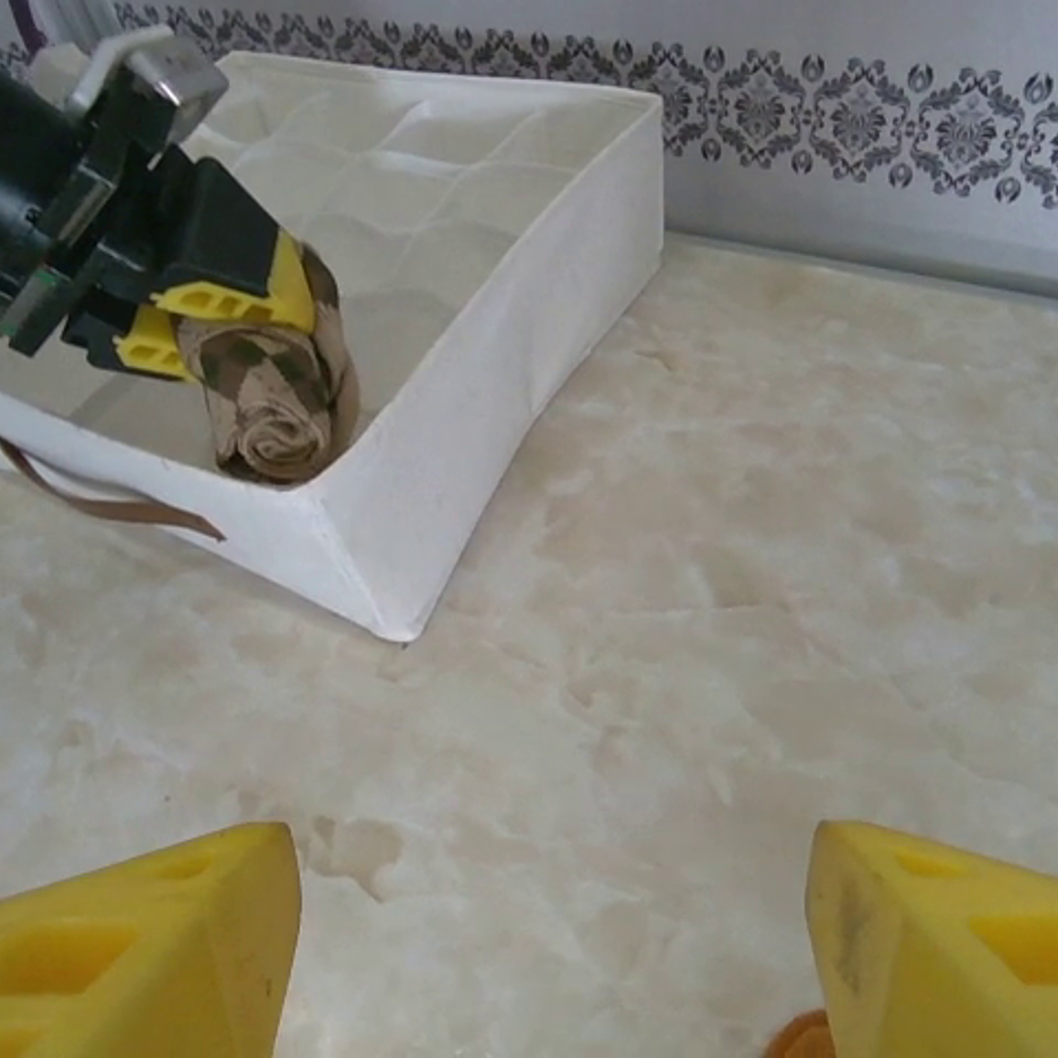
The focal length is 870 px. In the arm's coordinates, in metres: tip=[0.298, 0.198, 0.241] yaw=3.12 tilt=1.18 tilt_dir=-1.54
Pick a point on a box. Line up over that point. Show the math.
Box: at (481, 419)
Spot straight below the gripper: below the image
Gap right in the image ≈ -0.052 m
Gap up in the image ≈ 0.271 m
Image right, in the arm's axes = (cos(yaw), sin(yaw)) = (cos(3.12), sin(3.12)) = (-1.000, 0.022)
Image up, in the arm's axes = (-sin(yaw), cos(yaw)) = (-0.022, -1.000)
Move = gap right × image right + gap up × image up = -0.052 × (-1.000, 0.022) + 0.271 × (-0.022, -1.000) = (0.046, -0.272) m
New position = tip + move = (0.298, 0.198) + (0.046, -0.272) = (0.344, -0.074) m
Length of the move = √(0.046² + (-0.272)²) = 0.276 m
Lined up before the move (within 0.02 m)? 0.276 ≥ 0.02, so no
